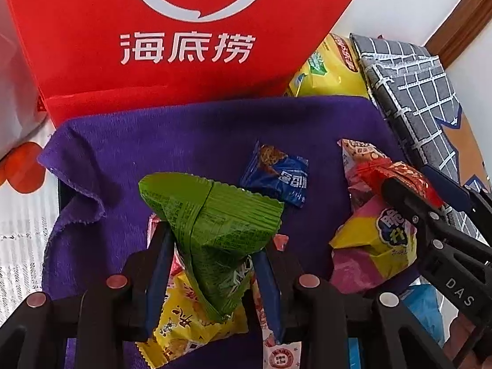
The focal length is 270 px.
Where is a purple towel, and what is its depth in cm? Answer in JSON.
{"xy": [101, 155], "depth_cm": 20.8}
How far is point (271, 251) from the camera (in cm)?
9.6
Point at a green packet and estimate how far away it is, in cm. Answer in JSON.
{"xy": [220, 223], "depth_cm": 10.1}
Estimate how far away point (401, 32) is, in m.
0.376
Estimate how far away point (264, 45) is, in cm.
19.0
